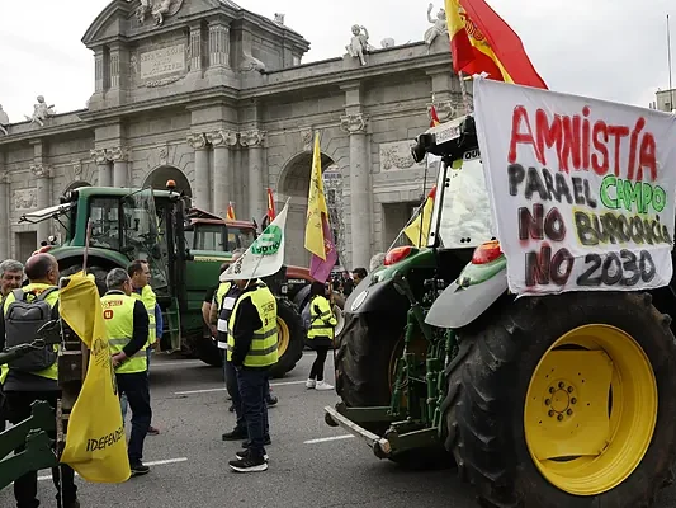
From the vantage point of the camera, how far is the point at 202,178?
30.1m

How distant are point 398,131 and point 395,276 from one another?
2185 cm

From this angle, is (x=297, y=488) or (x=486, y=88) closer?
(x=486, y=88)

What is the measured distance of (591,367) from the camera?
4.61 meters

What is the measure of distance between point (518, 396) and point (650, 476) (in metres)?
1.07

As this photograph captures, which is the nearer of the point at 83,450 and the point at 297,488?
the point at 83,450

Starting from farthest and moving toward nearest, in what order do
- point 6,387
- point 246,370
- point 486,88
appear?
point 246,370 > point 6,387 > point 486,88

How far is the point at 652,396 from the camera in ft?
14.6

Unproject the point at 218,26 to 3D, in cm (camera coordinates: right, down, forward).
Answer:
(-460, -883, 2990)

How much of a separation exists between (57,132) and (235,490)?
3308cm

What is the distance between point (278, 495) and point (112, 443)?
5.87 ft

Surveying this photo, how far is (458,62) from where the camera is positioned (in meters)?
6.07

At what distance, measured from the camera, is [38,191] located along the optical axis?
3698 cm

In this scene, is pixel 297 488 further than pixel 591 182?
Yes

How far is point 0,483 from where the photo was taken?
3.71 meters

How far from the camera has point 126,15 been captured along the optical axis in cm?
3305

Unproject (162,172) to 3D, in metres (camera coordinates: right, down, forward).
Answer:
(-7.45, -3.49, 33.08)

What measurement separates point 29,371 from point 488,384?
3.01 meters

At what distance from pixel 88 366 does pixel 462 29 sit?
3797mm

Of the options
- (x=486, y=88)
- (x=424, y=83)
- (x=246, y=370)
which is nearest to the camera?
(x=486, y=88)

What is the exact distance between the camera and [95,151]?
3371 cm

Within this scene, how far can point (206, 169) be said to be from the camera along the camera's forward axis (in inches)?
1191

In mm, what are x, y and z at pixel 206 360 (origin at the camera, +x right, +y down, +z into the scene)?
(-2300, 1855, 13520)
